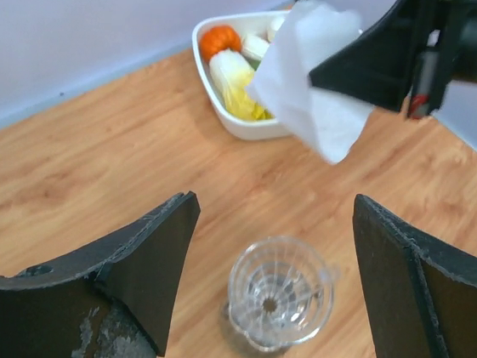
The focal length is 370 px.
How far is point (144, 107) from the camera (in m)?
0.668
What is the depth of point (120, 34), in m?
0.670
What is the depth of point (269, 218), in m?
0.591
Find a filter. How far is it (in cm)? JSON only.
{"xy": [281, 281], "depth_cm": 41.9}
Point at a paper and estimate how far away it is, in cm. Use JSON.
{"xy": [324, 116], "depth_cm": 29.5}
